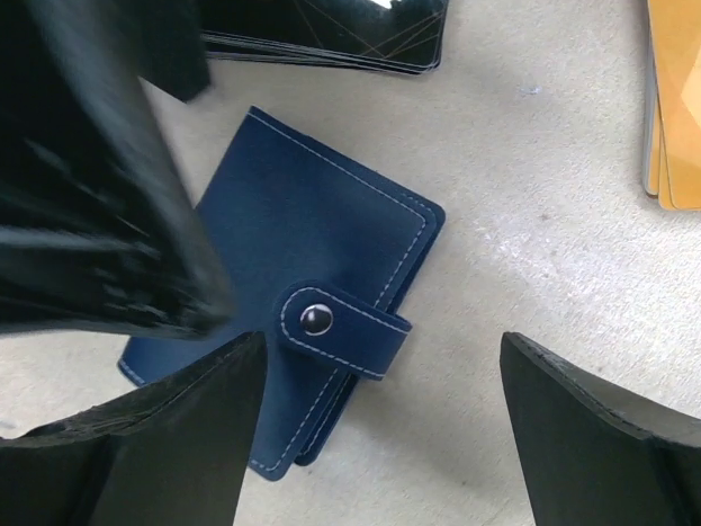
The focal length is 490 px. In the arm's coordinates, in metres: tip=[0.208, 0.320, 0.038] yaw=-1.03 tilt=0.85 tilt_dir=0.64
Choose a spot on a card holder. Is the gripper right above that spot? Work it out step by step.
Card holder: at (322, 232)
Spot straight below the gripper: (385, 346)
Gap right in the image: about -0.021 m
Gap up in the image: about 0.036 m
Image right, in the arm's axes = (cos(yaw), sin(yaw)) = (cos(-1.03), sin(-1.03)) = (0.515, -0.857)
Image up, in the arm's axes = (-sin(yaw), cos(yaw)) = (0.857, 0.515)
Move = gap right * image right + gap up * image up = -0.021 * (0.515, -0.857) + 0.036 * (0.857, 0.515) = (0.020, 0.037) m
New position = tip + move = (0.208, 0.320) + (0.020, 0.037) = (0.228, 0.357) m
Length of the move = sqrt(0.020^2 + 0.037^2) = 0.042 m
Lined up (within 0.02 m)? 0.042 >= 0.02, so no
